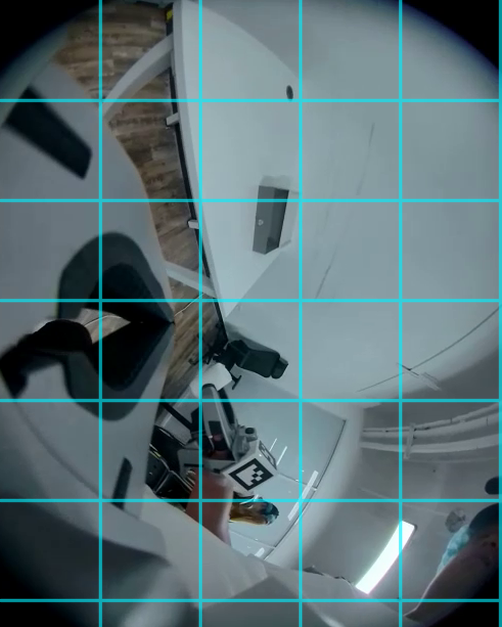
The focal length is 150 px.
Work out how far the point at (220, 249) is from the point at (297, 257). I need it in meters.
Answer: Approx. 0.63 m.
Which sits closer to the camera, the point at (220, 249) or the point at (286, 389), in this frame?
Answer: The point at (220, 249).
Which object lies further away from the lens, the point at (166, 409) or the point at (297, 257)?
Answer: The point at (166, 409).
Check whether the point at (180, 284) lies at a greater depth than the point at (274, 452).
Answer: Nope.
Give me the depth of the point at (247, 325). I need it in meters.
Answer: Approx. 1.77 m.
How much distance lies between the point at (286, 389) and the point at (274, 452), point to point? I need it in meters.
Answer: Approx. 0.90 m.
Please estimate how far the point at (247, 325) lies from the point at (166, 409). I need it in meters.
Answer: Approx. 1.69 m.
